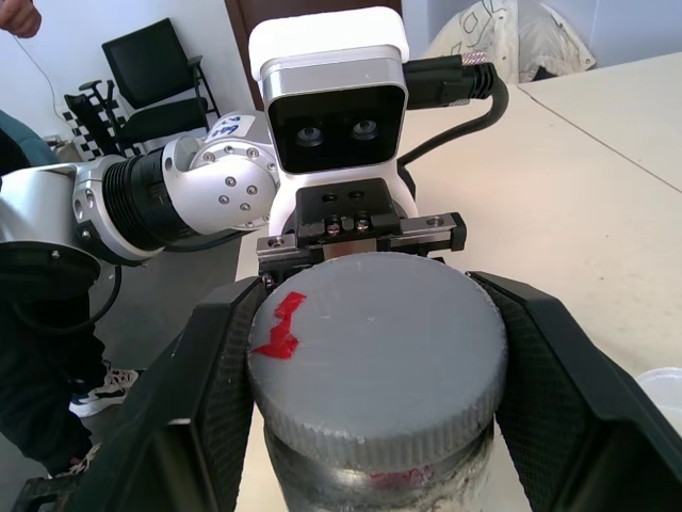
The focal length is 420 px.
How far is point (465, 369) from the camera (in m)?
0.069
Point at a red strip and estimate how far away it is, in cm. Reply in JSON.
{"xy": [282, 344], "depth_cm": 7.8}
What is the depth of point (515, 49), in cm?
106.4
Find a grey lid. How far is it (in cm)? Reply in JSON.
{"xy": [389, 384], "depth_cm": 6.9}
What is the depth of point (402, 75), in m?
0.123
